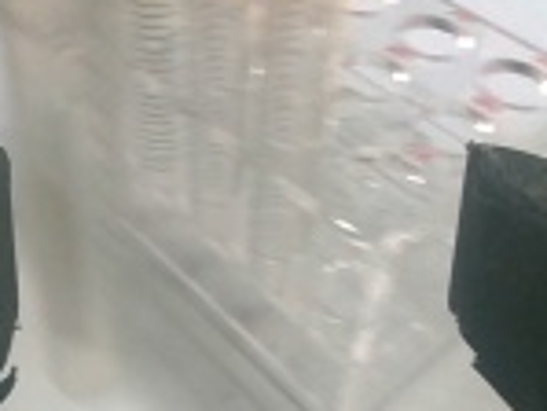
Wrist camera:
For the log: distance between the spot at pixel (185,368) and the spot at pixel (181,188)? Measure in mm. approximately 48 millimetres
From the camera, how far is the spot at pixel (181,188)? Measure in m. approximately 0.213 metres
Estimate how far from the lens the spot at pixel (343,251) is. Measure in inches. approximately 6.4 inches
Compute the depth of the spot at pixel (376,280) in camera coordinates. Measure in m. approximately 0.158 metres
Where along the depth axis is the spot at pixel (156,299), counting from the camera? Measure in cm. approximately 22.8 centimetres
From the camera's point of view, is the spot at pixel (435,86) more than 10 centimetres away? yes
